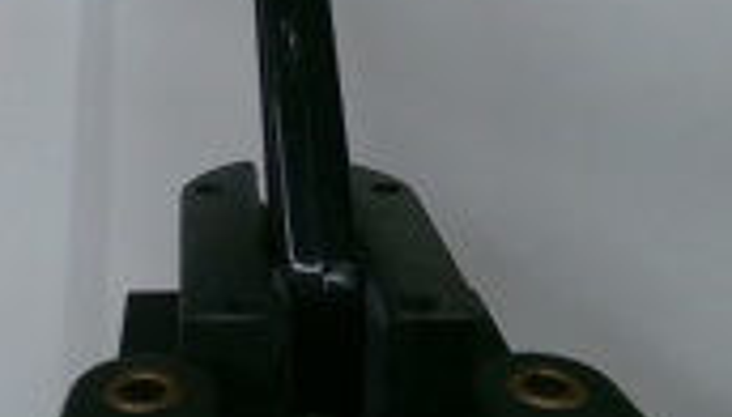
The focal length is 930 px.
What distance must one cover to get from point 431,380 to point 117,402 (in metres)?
0.025

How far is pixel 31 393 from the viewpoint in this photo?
0.156 metres

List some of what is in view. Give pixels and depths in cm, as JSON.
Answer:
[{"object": "lid", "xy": [593, 91], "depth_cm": 17.7}]

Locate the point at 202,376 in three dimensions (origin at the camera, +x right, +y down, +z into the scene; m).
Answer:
(-0.013, 0.013, 0.071)

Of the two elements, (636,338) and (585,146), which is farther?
(585,146)

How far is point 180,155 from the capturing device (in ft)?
0.572

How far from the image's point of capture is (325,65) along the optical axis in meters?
0.092

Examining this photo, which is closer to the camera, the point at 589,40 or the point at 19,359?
the point at 19,359

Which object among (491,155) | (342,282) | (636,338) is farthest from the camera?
(491,155)

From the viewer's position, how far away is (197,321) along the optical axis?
0.246 ft

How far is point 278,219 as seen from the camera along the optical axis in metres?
0.087

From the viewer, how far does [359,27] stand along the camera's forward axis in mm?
185

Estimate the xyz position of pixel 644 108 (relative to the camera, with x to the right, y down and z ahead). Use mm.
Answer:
(49, -18, 175)

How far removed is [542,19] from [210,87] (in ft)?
0.214

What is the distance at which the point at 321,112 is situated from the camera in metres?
0.090

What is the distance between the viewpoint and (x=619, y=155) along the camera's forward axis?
17.2 cm
